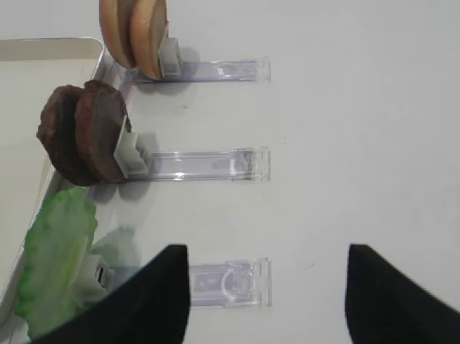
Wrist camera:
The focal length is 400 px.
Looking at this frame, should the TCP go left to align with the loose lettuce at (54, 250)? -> Yes
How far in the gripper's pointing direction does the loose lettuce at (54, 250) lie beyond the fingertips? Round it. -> 11 centimetres
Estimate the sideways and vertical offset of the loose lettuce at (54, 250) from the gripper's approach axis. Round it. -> Left 13 centimetres / down 6 centimetres
